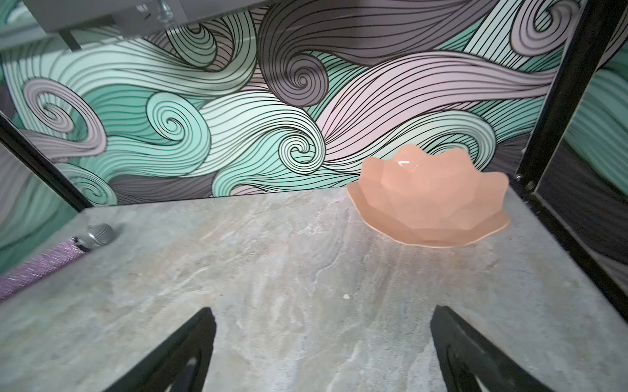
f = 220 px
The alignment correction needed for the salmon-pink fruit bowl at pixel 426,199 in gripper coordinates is 21 cm right and 12 cm down.
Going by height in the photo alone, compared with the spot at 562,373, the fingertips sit higher.
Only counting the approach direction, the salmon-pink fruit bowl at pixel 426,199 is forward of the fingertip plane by 33 cm.
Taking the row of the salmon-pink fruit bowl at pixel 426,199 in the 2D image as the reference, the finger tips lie below it.
